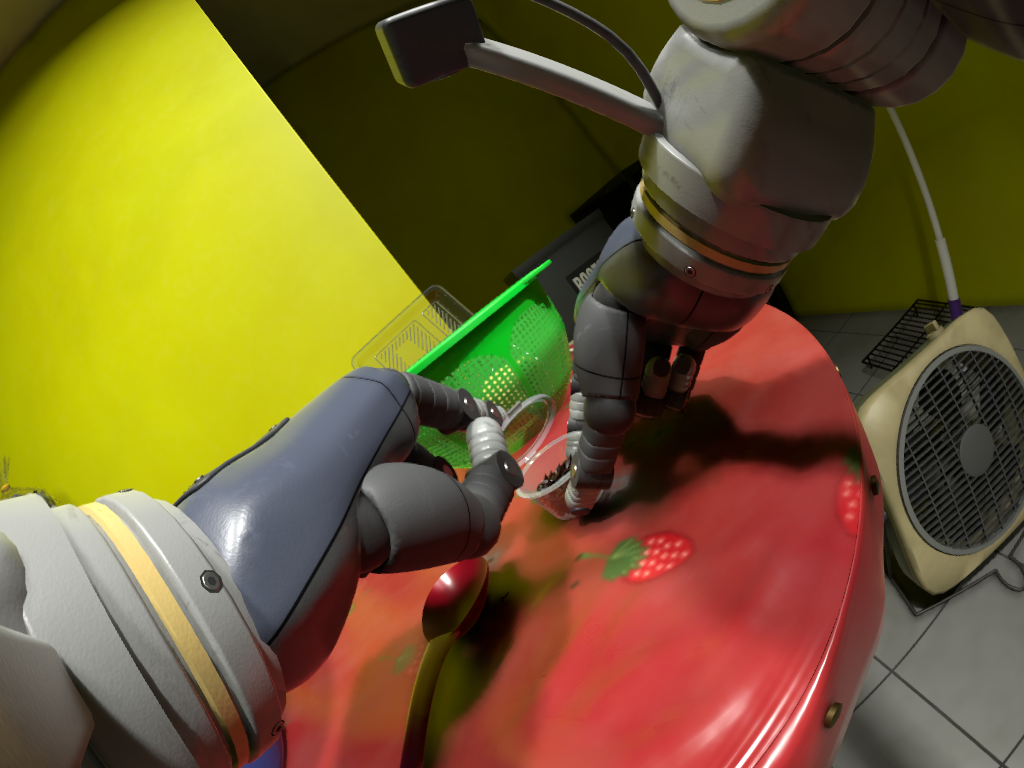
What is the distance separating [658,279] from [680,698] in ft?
0.431

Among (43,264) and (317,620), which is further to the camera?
(43,264)

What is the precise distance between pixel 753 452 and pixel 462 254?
181.7 centimetres

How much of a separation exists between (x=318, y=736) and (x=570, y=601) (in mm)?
172

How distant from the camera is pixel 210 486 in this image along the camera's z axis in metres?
0.068

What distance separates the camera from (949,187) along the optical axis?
643mm

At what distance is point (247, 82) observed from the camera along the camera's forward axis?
576mm

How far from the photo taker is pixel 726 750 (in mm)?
70

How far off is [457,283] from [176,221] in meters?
1.337

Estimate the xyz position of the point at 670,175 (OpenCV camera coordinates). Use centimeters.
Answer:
(4.3, -5.7, 10.1)

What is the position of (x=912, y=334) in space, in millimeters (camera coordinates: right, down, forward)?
(1289, -159, 942)

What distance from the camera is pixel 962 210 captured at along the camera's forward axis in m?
0.642

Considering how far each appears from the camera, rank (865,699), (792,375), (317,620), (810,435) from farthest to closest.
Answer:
1. (865,699)
2. (792,375)
3. (810,435)
4. (317,620)

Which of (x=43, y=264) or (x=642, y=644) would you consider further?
(x=43, y=264)

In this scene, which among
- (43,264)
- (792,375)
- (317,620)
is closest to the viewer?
(317,620)

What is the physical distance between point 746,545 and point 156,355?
86.5cm

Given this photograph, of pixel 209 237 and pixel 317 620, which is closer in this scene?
pixel 317 620

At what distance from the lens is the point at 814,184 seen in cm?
8.3

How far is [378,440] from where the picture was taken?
0.107 meters

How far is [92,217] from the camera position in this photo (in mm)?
521

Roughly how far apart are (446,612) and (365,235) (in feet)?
2.038

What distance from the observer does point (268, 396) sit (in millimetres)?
641

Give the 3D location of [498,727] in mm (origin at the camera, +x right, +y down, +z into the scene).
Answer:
(-5, 127, 123)
